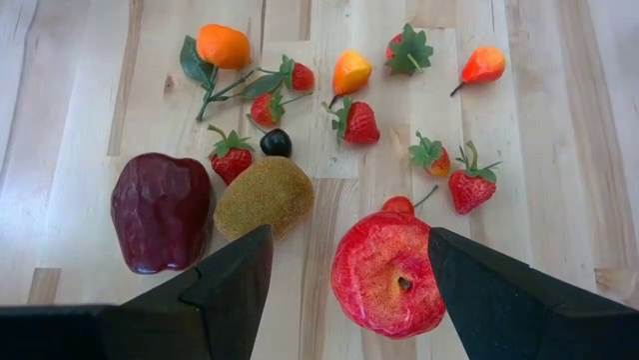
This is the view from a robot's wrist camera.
Suppose the brown kiwi was accidentally set down in the large red fruit @ (388, 272)'s spot. To return it, should it go left or right in this view?
left
To lose sight of the dark red apple as quickly as possible by panning, which way should the camera go, right or left?
right
In the camera's view, which way would the dark red apple need to slide to line up with the large red fruit @ (388, 272): left or right?
right
After mirroring the image top-to-bottom, which would appear higher, the large red fruit @ (388, 272) or the brown kiwi?
the large red fruit
